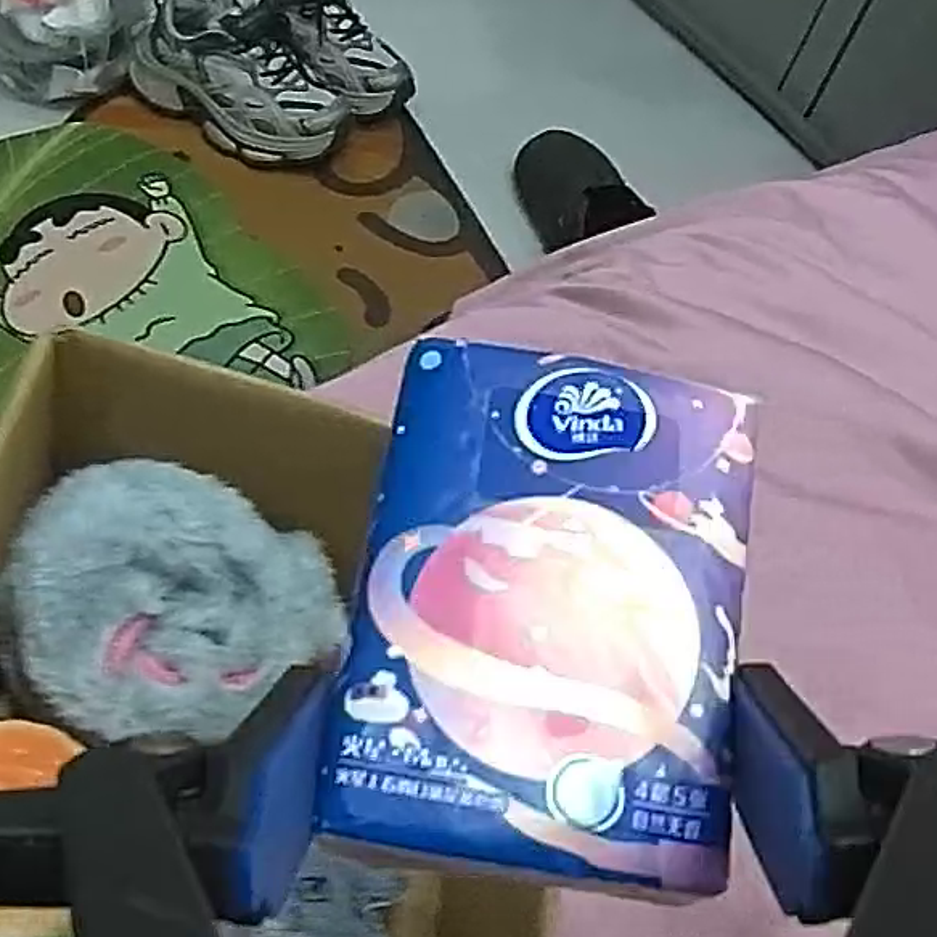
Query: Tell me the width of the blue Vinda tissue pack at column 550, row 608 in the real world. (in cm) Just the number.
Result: 4.3
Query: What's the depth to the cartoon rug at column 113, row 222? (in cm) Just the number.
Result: 105.4
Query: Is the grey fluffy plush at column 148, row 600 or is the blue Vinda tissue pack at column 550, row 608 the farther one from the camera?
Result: grey fluffy plush
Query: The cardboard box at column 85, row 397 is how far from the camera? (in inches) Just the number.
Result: 12.0
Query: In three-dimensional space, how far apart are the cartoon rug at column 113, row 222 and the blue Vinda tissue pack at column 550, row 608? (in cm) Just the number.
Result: 101.9
